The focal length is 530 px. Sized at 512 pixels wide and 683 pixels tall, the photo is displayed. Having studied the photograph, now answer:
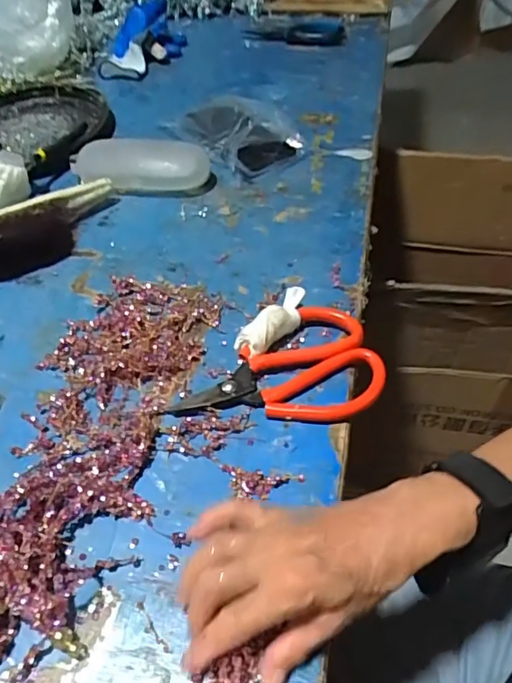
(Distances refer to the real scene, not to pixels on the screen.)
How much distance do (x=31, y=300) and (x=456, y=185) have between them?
74.7 centimetres

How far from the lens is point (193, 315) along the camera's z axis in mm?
503

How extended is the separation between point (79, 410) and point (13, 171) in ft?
1.027

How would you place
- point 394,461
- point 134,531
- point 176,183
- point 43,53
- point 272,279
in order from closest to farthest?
point 134,531, point 272,279, point 176,183, point 43,53, point 394,461

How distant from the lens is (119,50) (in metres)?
0.942

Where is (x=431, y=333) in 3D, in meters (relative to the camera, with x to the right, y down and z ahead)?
(0.253, -0.008, 0.794)

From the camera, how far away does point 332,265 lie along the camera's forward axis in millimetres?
546

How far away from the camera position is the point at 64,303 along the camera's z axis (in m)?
0.526

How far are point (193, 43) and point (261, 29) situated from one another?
122 millimetres

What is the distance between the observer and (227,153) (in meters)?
0.674

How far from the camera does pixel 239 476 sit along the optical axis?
0.388m

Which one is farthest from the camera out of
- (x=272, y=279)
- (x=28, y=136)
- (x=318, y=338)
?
(x=28, y=136)

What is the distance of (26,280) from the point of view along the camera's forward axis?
0.560 m

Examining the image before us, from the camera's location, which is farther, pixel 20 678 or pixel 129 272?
pixel 129 272

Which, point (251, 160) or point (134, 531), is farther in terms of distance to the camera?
point (251, 160)

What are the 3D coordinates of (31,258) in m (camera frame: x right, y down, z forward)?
(-0.234, -0.085, 0.554)

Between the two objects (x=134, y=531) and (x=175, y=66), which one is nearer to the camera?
(x=134, y=531)

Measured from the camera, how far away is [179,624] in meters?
0.321

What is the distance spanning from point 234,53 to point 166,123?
24.9cm

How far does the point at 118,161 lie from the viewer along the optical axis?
2.176 ft

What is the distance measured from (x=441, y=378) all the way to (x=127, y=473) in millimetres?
620

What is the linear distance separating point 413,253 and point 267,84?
0.431m

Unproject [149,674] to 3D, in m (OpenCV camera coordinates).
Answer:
(-0.065, 0.203, 0.303)
